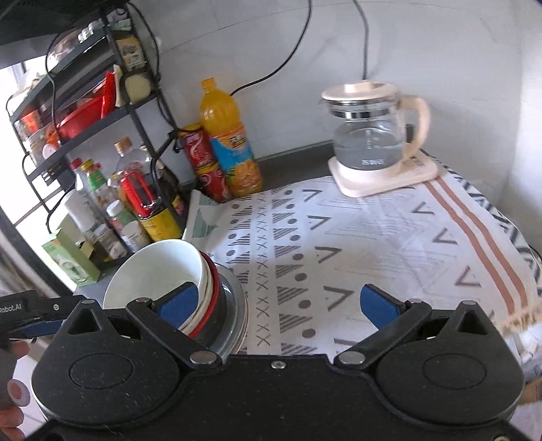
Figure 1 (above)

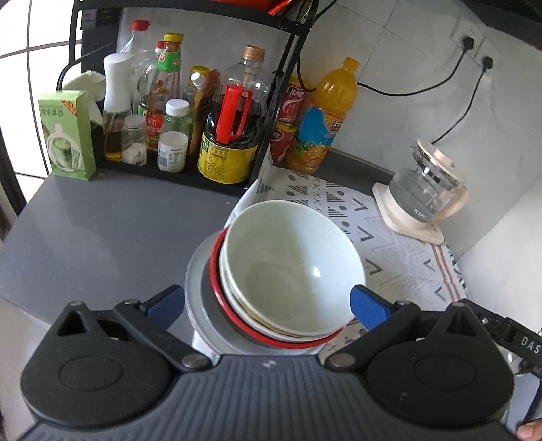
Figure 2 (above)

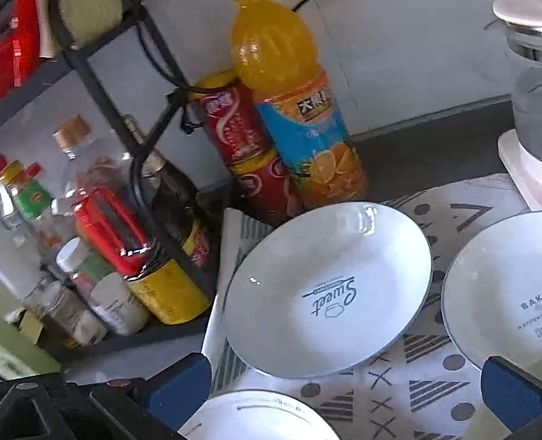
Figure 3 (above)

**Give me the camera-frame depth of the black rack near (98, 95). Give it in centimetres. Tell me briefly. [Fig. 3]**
The camera is 33.3 centimeters from the black rack near (98, 95).

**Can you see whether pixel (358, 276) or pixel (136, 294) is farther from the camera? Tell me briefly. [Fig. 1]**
Pixel (358, 276) is the farther one.

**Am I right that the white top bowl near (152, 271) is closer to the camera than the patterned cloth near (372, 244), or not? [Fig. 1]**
Yes

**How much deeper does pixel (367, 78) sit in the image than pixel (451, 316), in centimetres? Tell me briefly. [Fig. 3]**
Just about 18.5 centimeters.

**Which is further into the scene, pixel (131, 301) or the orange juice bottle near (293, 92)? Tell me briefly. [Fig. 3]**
Pixel (131, 301), it's more distant.

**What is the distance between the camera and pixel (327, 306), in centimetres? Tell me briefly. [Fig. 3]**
It's 40.8 centimeters away.

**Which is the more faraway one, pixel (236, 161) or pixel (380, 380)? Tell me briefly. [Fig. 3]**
Pixel (236, 161) sits farther back.

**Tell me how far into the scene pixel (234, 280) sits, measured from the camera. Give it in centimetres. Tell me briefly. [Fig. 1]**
I'd say 36.0 centimeters.

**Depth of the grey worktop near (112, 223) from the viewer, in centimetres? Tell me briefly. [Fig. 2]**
Roughly 35.6 centimeters.

